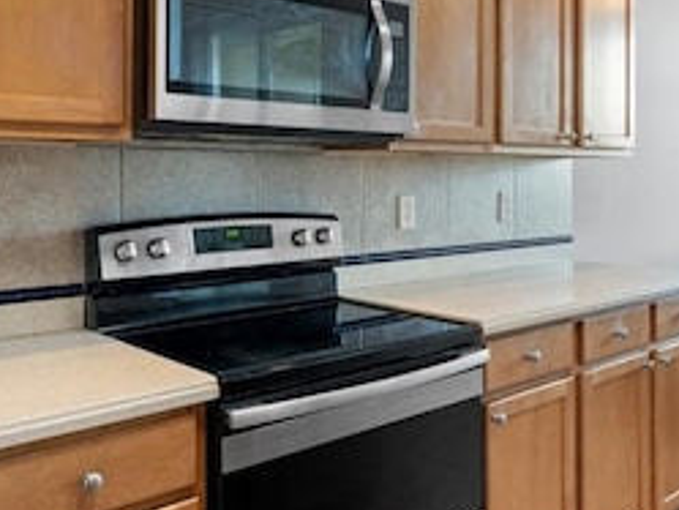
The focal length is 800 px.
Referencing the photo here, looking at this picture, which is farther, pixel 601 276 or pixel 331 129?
pixel 601 276

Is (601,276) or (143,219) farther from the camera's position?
(601,276)

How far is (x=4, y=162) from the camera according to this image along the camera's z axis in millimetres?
1794

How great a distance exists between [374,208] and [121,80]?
109 centimetres

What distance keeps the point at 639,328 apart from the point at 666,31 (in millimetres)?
2007

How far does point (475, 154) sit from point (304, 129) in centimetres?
89

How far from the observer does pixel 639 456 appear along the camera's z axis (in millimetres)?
2615

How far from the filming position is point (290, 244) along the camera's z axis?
2.23 meters

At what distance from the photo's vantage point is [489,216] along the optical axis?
2.94 m

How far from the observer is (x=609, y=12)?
2828 mm

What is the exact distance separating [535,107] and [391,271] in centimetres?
71

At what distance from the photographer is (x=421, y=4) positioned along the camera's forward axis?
2216 millimetres

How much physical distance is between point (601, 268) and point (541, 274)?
0.30m

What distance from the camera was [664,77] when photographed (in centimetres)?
387

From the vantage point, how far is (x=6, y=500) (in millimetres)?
1301

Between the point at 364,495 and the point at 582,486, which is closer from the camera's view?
the point at 364,495

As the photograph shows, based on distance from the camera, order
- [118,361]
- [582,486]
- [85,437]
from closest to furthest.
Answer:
[85,437], [118,361], [582,486]

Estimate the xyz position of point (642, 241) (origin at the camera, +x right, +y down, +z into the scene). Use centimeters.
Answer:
(146, -7, 381)

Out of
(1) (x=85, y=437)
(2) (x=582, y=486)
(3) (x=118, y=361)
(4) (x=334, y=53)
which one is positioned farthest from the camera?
(2) (x=582, y=486)

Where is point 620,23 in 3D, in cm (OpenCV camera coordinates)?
(105, -87, 288)

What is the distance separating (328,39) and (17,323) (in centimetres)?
96

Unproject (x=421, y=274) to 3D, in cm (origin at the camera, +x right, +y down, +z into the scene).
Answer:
(28, 5, 270)

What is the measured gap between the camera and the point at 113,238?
6.20 feet
